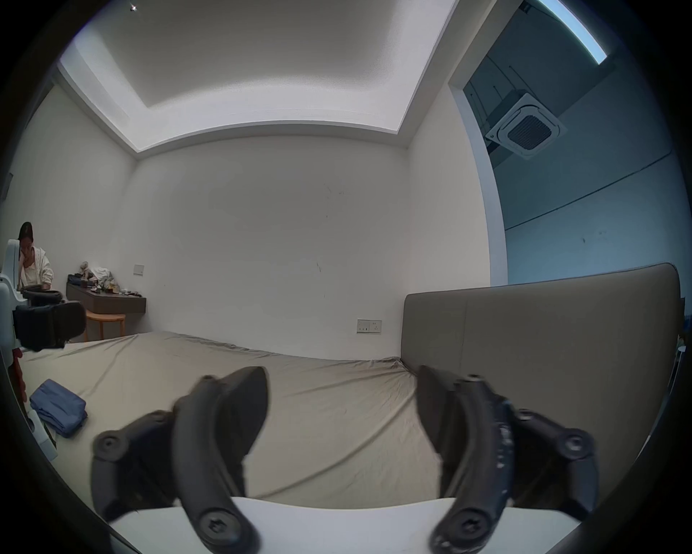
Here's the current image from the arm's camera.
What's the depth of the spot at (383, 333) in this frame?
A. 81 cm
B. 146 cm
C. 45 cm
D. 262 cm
B.
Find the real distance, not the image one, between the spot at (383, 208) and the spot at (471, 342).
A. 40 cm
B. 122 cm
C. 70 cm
B.
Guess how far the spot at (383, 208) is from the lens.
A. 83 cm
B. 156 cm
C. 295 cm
B.
